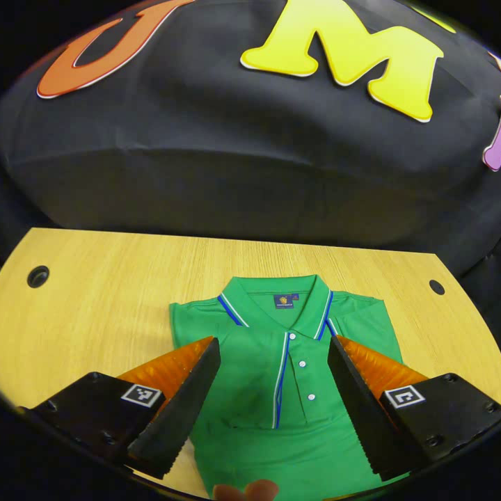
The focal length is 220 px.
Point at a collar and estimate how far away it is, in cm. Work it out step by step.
Location: (236, 301)
Opposite edges: (223, 290), (329, 309)
Apparent span = √((329 − 223)² + (309 − 290)²) = 108 px
Physical span ≈ 15.8 cm
Depth = focal length × physical span / apparent span = 220 × 15.8 / 108 = 32.2 cm
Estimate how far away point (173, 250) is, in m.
0.351
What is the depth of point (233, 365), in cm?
22.6
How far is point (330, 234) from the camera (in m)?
0.440
